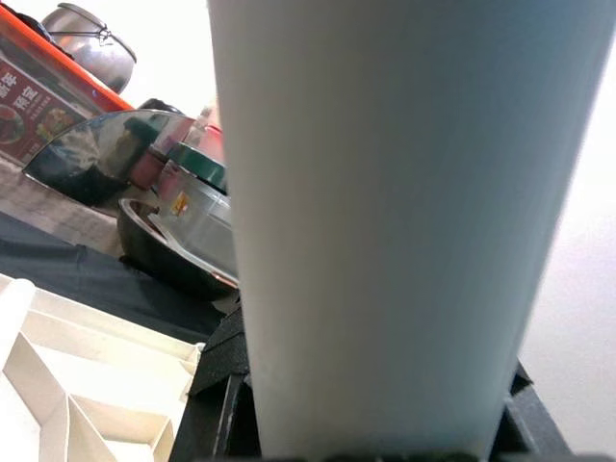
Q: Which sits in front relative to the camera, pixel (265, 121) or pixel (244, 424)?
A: Pixel (265, 121).
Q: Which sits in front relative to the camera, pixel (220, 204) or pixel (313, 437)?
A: Pixel (313, 437).
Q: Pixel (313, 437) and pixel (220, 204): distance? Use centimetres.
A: About 77.7 cm.
